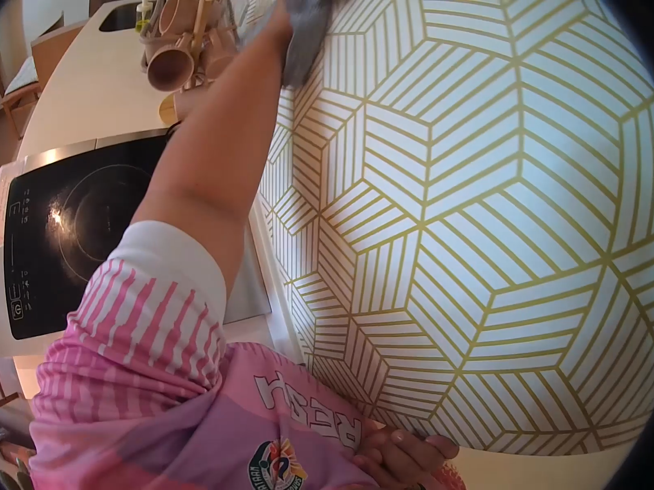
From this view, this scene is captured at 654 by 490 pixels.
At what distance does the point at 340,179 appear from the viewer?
0.231 meters

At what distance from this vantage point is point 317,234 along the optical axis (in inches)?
11.10

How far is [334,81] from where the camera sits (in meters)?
0.209

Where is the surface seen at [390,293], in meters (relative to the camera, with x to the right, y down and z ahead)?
(0.053, 0.040, 0.202)

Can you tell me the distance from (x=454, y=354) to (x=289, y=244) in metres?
0.255

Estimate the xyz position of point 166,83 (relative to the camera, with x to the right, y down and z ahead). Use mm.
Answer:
(-275, -290, 307)

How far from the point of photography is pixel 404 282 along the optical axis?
0.617 feet

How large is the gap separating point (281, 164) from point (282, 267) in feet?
0.505

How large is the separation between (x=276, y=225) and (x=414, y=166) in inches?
9.89

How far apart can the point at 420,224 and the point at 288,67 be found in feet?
0.652

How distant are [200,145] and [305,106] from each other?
0.466 ft

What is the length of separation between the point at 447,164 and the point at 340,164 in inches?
4.36

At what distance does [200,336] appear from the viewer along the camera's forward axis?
123 millimetres

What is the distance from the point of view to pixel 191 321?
12.2 cm

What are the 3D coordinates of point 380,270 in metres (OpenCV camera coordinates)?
(0.046, 0.022, 0.209)

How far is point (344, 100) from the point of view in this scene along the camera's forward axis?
204 millimetres

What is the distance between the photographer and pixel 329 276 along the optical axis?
274 millimetres

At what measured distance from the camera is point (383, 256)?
0.204 m
